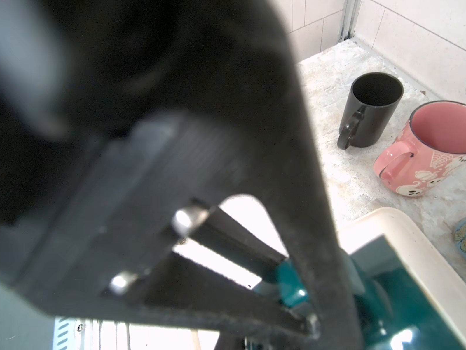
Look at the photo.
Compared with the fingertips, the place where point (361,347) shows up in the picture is lower.
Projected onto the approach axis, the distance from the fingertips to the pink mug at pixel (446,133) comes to 22 centimetres.
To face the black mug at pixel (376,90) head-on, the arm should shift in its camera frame up.
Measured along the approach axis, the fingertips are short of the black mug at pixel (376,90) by 33 centimetres.
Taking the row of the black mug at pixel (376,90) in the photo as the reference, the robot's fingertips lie below it.
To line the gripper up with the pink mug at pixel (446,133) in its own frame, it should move 29 centimetres right and 3 centimetres up.
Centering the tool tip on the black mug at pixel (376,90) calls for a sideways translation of 23 centimetres right.
